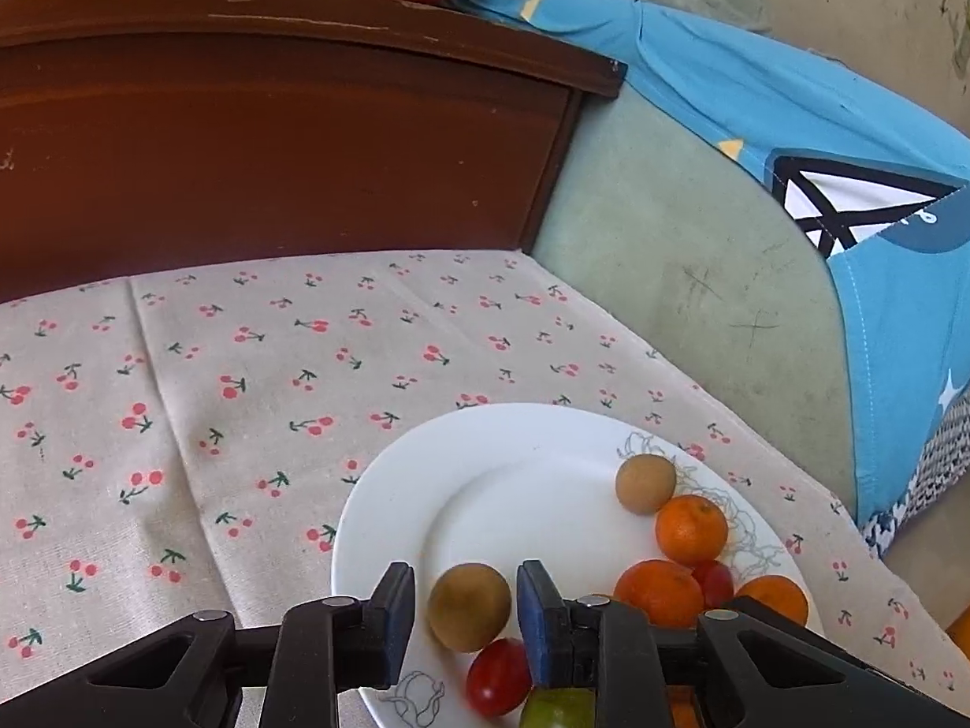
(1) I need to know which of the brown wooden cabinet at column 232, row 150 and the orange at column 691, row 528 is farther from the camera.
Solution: The brown wooden cabinet.
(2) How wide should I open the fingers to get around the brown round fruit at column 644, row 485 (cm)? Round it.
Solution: 3 cm.
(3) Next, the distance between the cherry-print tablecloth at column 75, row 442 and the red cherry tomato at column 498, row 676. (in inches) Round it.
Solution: 7 in.
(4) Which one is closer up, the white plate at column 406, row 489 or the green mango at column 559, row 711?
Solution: The green mango.
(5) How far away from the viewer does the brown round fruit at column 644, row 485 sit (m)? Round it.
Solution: 0.24 m.
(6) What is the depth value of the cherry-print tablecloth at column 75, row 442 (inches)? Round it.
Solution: 8 in.
